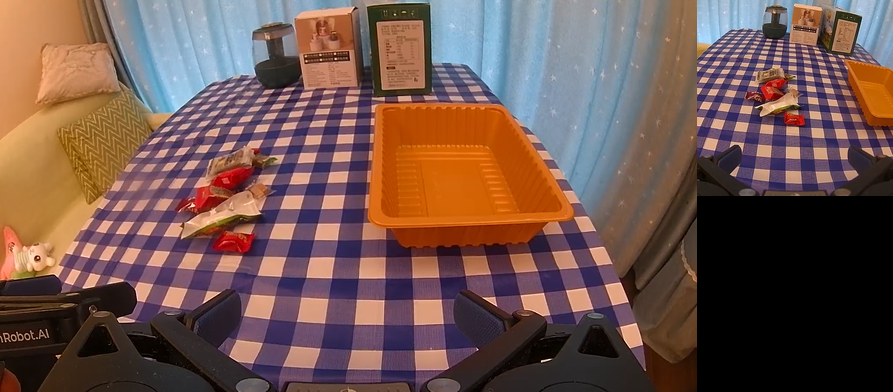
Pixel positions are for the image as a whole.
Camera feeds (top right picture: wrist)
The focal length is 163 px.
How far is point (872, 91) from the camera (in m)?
0.526
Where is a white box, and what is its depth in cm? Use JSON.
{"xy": [805, 24], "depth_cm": 69.3}
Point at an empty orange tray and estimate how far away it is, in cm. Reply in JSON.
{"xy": [883, 91], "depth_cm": 53.7}
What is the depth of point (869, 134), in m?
0.374
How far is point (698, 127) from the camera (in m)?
0.322
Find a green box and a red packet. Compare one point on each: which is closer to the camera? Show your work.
Green box: pixel (839, 31), depth ≈ 63.8 cm
Red packet: pixel (793, 119), depth ≈ 36.2 cm
Depths: 36.2 < 63.8
Closer: red packet
